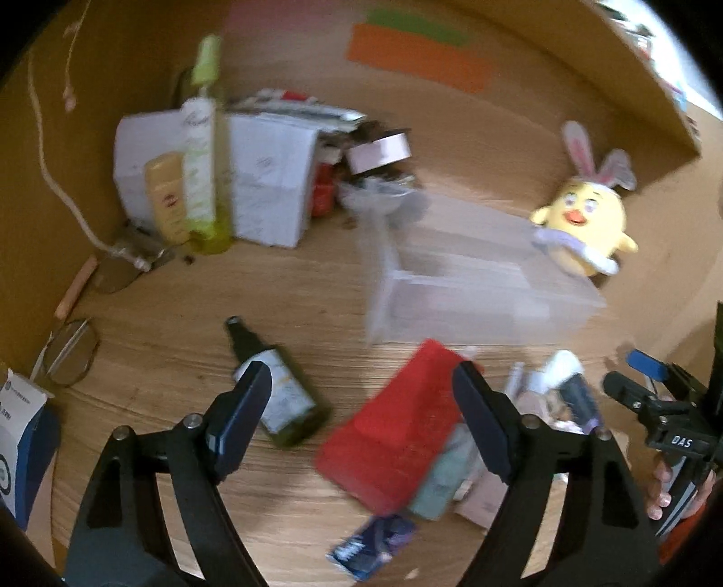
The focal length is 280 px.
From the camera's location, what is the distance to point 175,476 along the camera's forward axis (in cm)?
4.6

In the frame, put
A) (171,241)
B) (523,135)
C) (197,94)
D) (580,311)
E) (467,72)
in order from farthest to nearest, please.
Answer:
(523,135), (467,72), (171,241), (580,311), (197,94)

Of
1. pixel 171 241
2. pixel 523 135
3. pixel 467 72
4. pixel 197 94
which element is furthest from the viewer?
pixel 523 135

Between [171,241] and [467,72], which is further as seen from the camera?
[467,72]

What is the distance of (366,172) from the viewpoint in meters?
0.326

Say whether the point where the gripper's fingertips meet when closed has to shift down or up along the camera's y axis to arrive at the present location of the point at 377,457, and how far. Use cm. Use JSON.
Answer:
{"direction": "down", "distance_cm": 5.4}

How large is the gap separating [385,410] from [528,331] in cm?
17.0

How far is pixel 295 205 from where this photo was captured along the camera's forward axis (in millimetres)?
255

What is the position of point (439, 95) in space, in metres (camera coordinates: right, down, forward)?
(0.113, -0.284, 0.317)

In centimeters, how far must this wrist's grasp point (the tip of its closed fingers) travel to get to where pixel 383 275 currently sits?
6.9

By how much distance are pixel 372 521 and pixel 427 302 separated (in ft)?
0.479

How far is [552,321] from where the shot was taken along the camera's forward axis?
0.226 m

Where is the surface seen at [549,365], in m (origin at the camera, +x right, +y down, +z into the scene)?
(0.186, 0.073, 0.223)

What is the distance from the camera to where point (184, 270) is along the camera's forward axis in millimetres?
235

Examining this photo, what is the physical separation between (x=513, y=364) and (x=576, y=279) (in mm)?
141

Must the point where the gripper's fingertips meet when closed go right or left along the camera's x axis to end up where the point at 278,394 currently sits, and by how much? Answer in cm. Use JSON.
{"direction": "left", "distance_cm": 4.3}

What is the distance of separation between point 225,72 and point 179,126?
0.599 feet

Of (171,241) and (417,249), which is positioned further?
(417,249)

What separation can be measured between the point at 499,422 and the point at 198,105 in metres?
0.275

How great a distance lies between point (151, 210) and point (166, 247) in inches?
1.77

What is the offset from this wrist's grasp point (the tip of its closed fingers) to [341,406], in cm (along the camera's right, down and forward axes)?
(-1.3, 4.3, 4.7)

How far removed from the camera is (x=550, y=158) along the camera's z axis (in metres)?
0.376

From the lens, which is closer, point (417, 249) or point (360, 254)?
point (360, 254)

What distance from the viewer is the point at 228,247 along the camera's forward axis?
270 millimetres

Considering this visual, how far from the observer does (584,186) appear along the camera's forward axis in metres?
0.330

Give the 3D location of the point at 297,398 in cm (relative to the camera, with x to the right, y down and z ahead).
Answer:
(-3.3, 5.5, 13.3)

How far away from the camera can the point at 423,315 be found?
0.198 m
